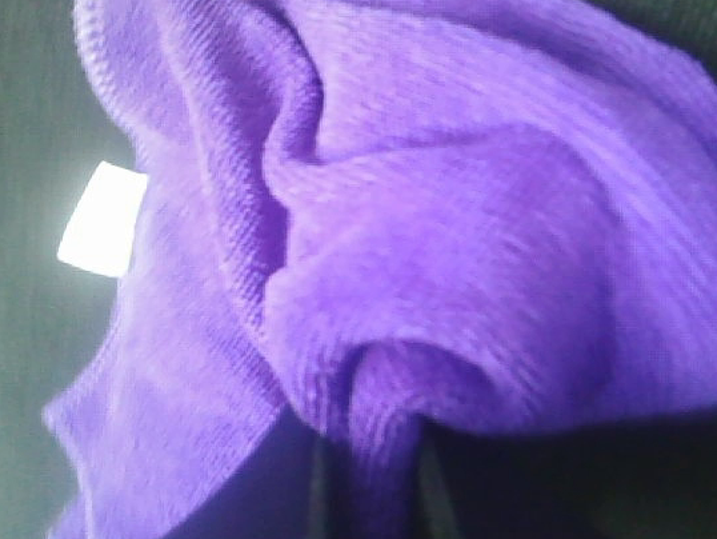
please estimate depth for the point at (673, 462)
roughly 10.0 cm

Is the point at (673, 507) more than 20 cm from where the picture was taken? (Y/N)
N

What's the depth of the point at (653, 483) in this frame?
roughly 10.3 cm

How far is the point at (665, 447) from where the picture was taken?
roughly 10.0 cm

